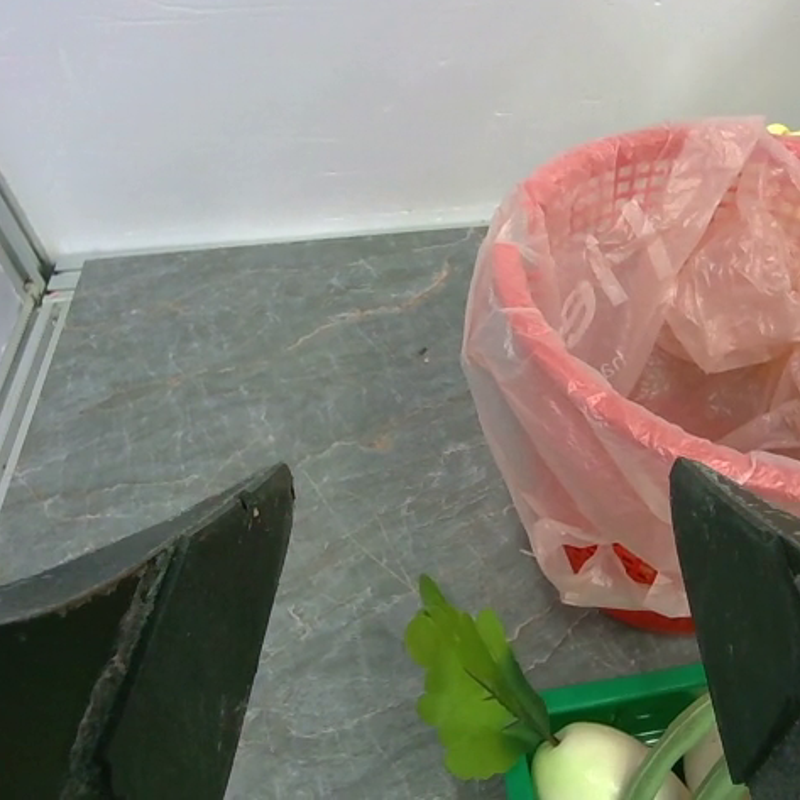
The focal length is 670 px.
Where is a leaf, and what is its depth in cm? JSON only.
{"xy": [491, 719], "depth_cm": 28.3}
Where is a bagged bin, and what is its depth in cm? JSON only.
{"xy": [785, 310], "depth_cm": 36.2}
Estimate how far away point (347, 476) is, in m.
0.473
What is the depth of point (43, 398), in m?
0.511
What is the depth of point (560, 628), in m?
0.405
